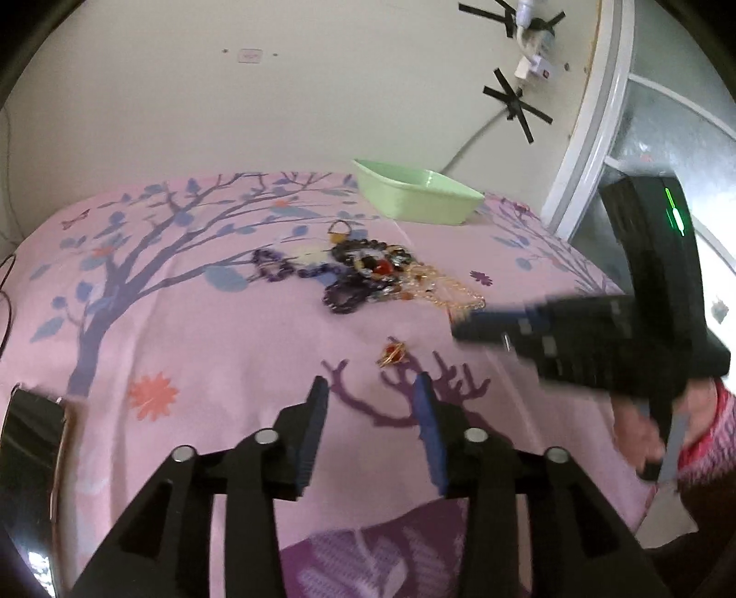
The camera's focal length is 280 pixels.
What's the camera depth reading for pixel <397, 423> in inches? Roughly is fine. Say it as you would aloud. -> Six inches.
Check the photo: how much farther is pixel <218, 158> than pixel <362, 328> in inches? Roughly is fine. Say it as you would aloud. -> Seven inches.
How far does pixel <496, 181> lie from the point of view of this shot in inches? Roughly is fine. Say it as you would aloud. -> Twenty-two inches.
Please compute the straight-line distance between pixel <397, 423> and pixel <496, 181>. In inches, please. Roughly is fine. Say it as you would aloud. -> Twenty-four inches.
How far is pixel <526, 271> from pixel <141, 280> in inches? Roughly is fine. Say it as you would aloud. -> Seventeen inches.
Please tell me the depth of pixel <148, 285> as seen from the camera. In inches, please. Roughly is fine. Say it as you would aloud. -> Seven inches.
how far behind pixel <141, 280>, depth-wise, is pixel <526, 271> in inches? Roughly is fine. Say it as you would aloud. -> Six inches.
